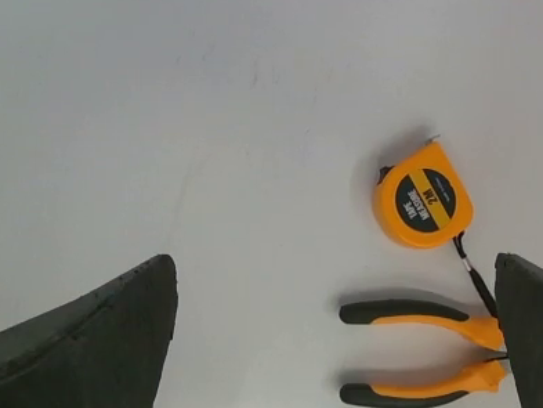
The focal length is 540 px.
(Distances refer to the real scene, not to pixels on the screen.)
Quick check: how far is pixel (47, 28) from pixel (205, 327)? 20.5 centimetres.
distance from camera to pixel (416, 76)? 35.9 centimetres.
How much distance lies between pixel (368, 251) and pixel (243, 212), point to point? 8.4 centimetres.
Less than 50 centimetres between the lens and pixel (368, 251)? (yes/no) Yes.
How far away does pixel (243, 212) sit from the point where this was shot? 34.2 centimetres.
